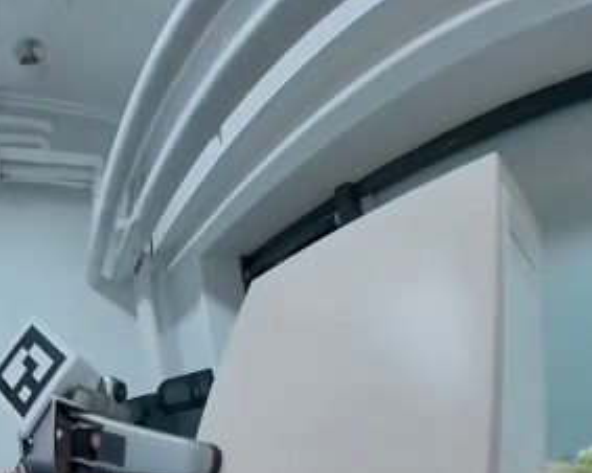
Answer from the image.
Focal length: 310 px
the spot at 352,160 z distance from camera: 122.2 cm
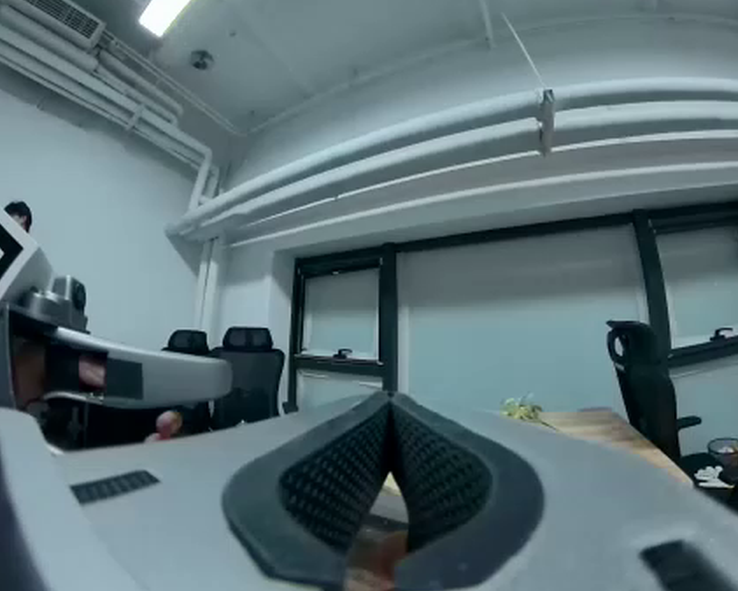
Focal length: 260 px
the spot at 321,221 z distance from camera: 193.2 cm
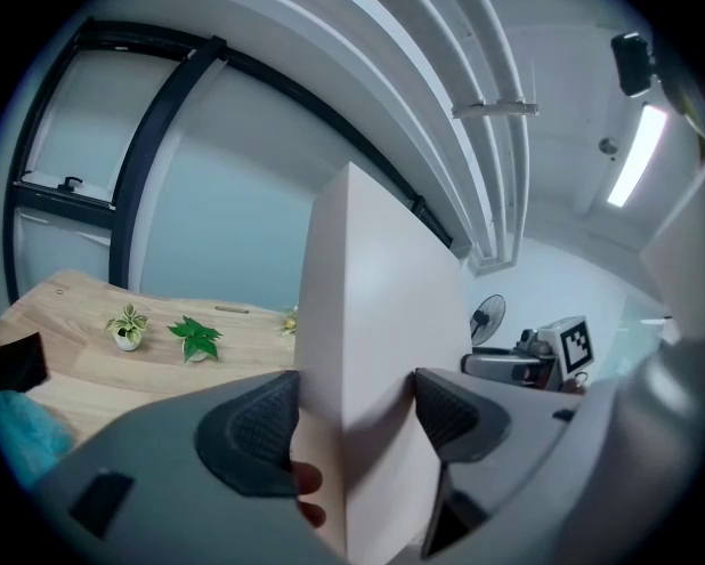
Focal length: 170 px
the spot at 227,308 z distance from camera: 53.3 cm
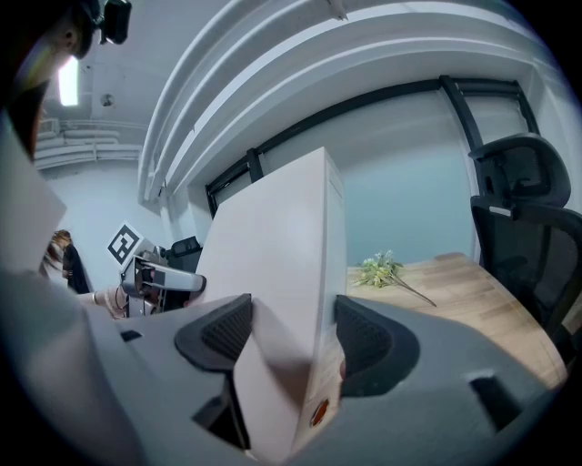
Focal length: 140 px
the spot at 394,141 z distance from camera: 68.4 cm
